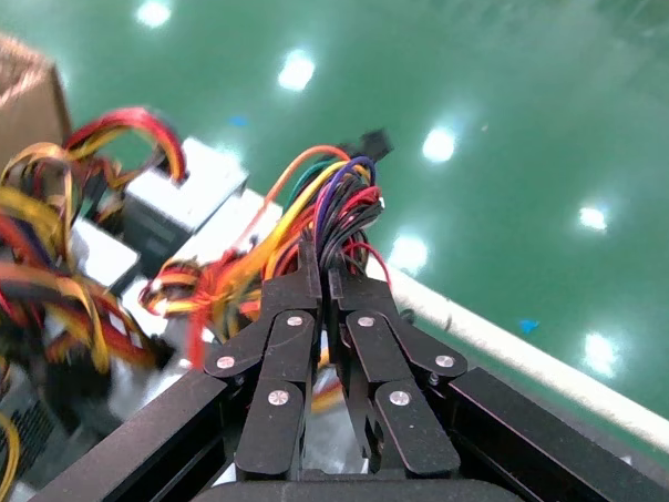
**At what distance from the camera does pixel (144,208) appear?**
14.3 in

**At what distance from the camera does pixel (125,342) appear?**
10.8 in

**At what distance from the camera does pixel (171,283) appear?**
12.1 in

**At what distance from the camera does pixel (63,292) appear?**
9.3 in

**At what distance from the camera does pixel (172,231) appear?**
14.4 in

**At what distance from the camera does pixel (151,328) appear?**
12.0 in

